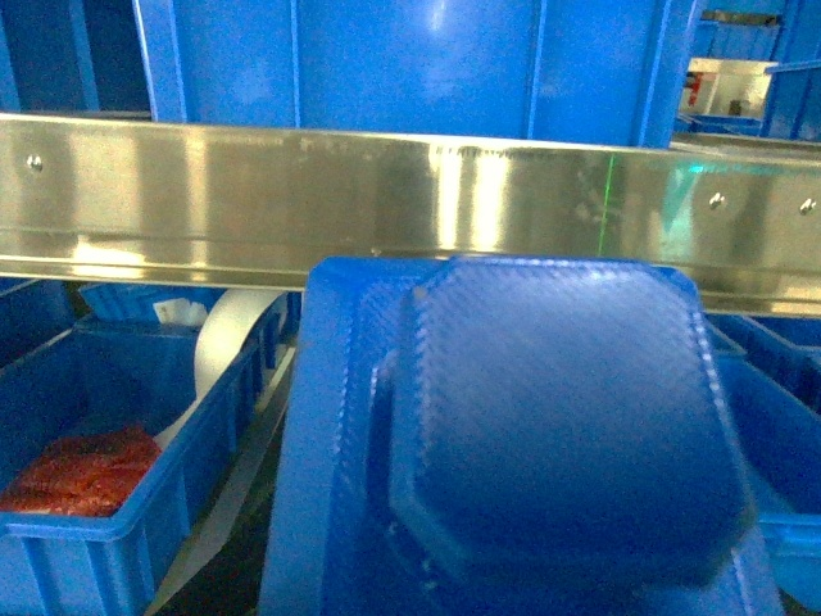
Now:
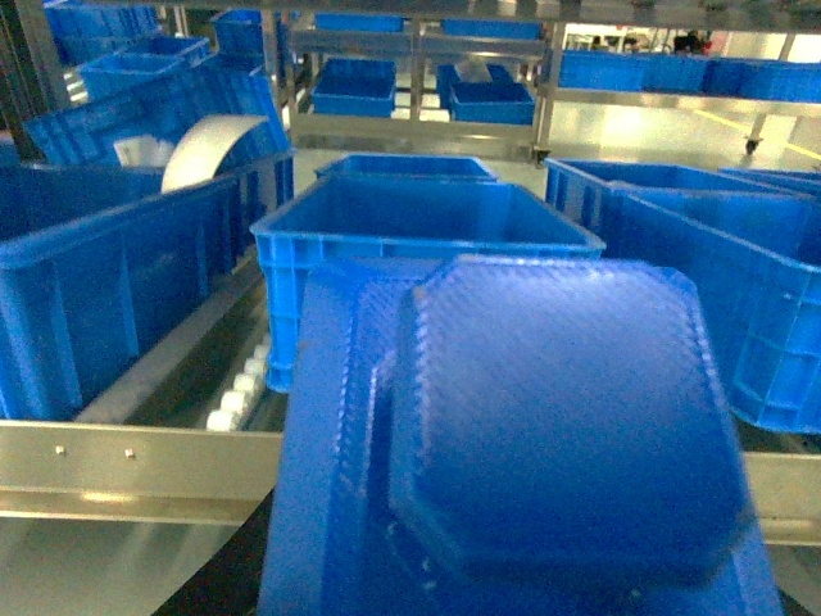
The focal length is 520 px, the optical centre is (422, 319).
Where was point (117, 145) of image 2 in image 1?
[156, 305]
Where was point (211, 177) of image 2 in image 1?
[237, 353]
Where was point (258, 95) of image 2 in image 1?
hidden
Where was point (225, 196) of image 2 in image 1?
[248, 365]
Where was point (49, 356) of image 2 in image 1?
[135, 579]
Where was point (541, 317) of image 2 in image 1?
moved
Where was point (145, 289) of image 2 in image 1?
[194, 483]
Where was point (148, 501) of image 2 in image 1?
out of view
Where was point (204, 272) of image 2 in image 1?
[234, 434]
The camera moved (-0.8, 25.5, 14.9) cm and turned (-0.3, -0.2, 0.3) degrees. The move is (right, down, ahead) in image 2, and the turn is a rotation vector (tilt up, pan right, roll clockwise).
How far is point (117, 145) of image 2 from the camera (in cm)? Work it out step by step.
Match in image 1: (156, 305)
Lens distortion: small
With the camera's turn undone = (156, 305) rotated by (0.3, 0.2, -0.3) degrees = (158, 304)
Disparity in y = 304 − 145 = 159 px
Pixels from centre = 304 − 319 = -15 px
Depth = (focal length × move down − pixels from centre × move ahead) ÷ disparity = (520 × 25.5 − (-15) × 14.9) ÷ 159 = (13260 − (-223.5)) ÷ 159 = 13483.5 ÷ 159 = 84.8 cm
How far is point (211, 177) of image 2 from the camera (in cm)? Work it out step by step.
Match in image 1: (237, 353)
Lens distortion: small
With the camera's turn undone = (237, 353) rotated by (0.3, 0.2, -0.3) degrees = (239, 351)
Disparity in y = 351 − 177 = 174 px
Pixels from centre = 351 − 319 = 32 px
Depth = (focal length × move down − pixels from centre × move ahead) ÷ disparity = (520 × 25.5 − 32 × 14.9) ÷ 174 = (13260 − 476.8) ÷ 174 = 12783.2 ÷ 174 = 73.5 cm
